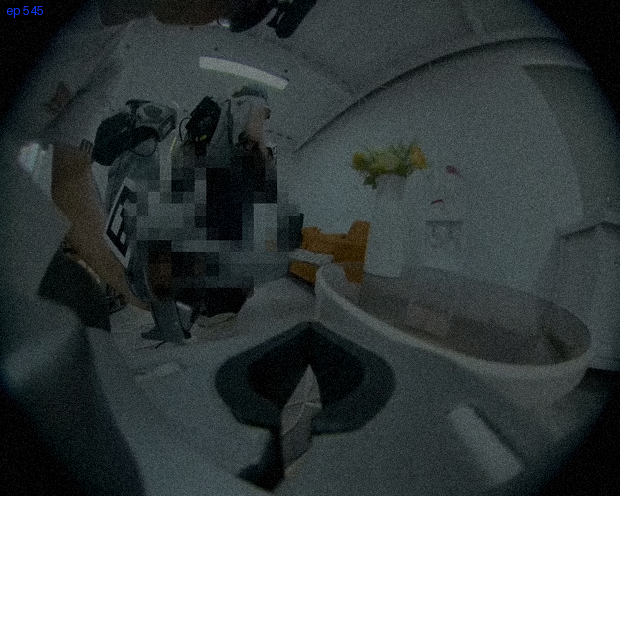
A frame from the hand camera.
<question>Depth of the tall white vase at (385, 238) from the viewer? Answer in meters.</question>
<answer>0.31</answer>
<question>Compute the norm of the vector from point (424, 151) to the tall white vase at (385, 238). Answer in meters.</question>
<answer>1.43</answer>
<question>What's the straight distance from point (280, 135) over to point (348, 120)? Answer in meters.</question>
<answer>1.75</answer>
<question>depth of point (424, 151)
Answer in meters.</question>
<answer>1.01</answer>
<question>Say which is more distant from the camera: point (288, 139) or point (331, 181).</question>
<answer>point (288, 139)</answer>
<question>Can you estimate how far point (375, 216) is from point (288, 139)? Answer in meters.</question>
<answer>3.74</answer>
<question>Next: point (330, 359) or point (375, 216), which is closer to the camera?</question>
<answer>point (330, 359)</answer>
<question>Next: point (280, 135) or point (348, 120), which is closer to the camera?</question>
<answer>point (348, 120)</answer>
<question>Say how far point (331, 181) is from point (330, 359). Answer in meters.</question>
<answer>2.36</answer>
